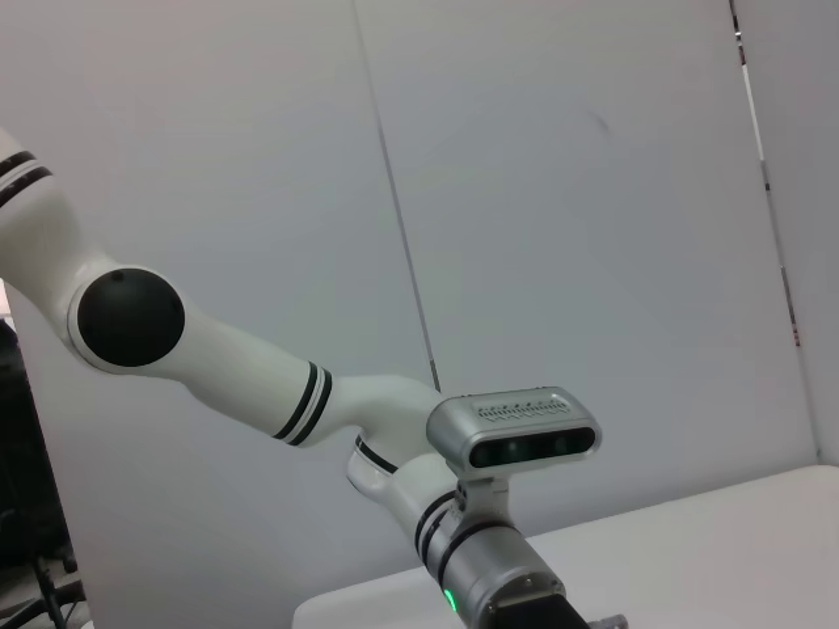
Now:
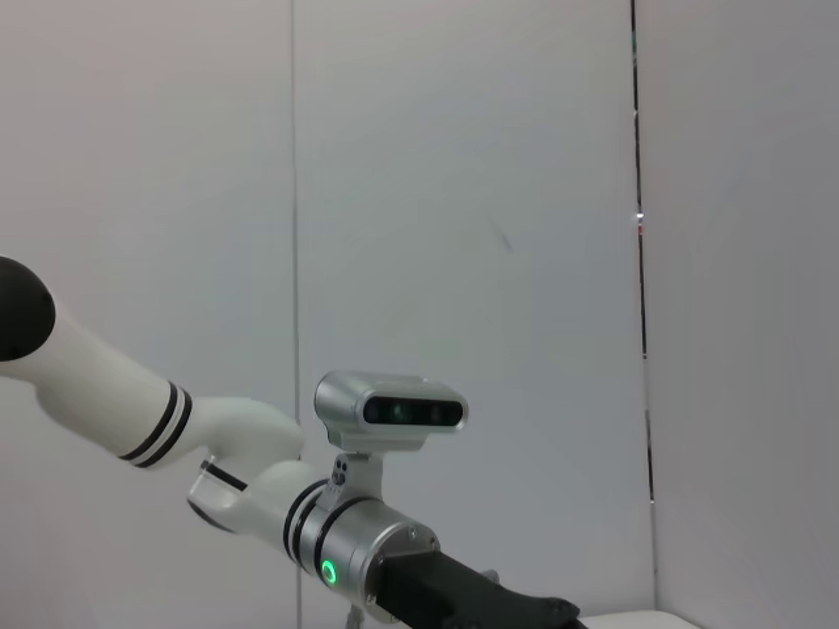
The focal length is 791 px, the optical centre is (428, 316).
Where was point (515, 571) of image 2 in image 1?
[664, 449]
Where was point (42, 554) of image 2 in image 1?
[228, 498]
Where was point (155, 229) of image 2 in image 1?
[256, 190]
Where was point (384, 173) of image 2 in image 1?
[461, 83]
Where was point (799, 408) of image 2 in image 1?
out of view
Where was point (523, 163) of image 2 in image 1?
[604, 35]
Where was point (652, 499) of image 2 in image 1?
[798, 357]
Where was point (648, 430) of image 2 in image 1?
[784, 288]
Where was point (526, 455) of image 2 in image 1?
[656, 336]
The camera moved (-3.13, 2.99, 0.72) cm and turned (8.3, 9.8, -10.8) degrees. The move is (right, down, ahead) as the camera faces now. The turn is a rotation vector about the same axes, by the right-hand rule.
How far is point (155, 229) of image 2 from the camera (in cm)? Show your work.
Match in image 1: (256, 190)
Lens distortion: small
Without the rotation = (256, 190) rotated by (-8.3, -9.8, 10.8) degrees = (129, 258)
Shift in y = 258 − 229 = 29 px
Pixels from centre = 258 − 316 = -58 px
Depth = (focal length × move down − pixels from centre × move ahead) / shift = (791 × 2.99 − (-58) × 0.72) / 29 = (2365.09 − (-41.76)) / 29 = 2406.85 / 29 = 83.0 cm
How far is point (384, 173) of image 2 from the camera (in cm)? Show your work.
Match in image 1: (461, 83)
Lens distortion: small
Without the rotation = (461, 83) rotated by (-8.3, -9.8, 10.8) degrees = (358, 200)
Shift in y = 200 − 173 = 27 px
Pixels from centre = 200 − 316 = -116 px
Depth = (focal length × move down − pixels from centre × move ahead) / shift = (791 × 2.99 − (-116) × 0.72) / 27 = (2365.09 − (-83.52)) / 27 = 2448.61 / 27 = 90.7 cm
